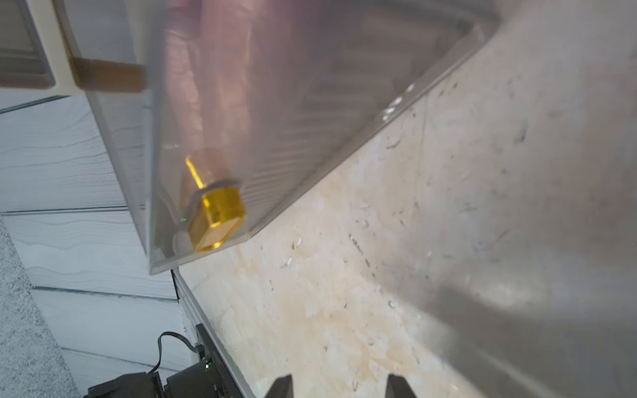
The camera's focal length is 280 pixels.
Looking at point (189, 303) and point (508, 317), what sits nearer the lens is point (508, 317).
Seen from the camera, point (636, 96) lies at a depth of 5 cm.
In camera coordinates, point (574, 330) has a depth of 6 cm.
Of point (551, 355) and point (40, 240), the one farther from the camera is point (40, 240).
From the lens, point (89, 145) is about 53 cm away.
